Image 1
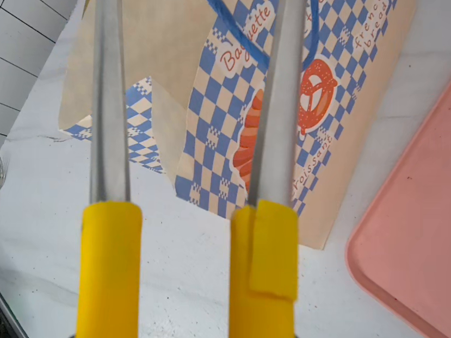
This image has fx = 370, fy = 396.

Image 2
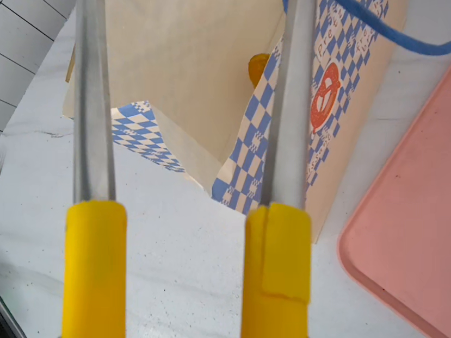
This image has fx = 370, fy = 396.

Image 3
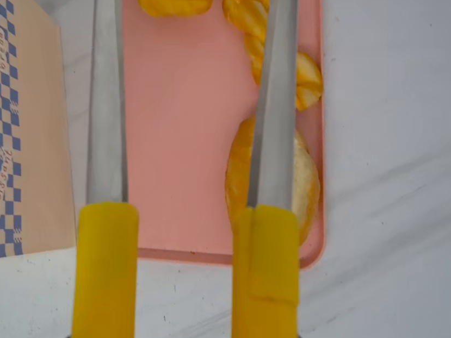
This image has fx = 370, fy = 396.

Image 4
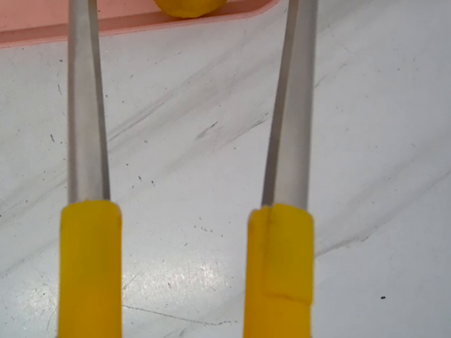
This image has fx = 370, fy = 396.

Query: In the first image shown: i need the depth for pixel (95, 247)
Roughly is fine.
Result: Somewhere near 7 cm.
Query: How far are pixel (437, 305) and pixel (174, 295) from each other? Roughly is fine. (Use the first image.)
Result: Estimated: 29 cm.
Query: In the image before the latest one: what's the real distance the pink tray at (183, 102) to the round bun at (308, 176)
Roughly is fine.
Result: Close to 17 cm.
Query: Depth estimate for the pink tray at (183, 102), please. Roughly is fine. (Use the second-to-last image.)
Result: It's roughly 44 cm from the lens.
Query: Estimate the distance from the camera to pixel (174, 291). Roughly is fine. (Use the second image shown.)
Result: Looks like 49 cm.
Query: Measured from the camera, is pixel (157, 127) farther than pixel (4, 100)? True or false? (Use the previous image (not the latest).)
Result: True
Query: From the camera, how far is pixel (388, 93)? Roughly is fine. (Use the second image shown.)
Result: Approximately 45 cm.
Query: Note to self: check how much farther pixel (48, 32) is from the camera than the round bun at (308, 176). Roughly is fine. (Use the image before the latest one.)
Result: Pixel (48, 32) is farther by 8 cm.
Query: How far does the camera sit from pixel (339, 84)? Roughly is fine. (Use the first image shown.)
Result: The camera is 32 cm from pixel (339, 84).
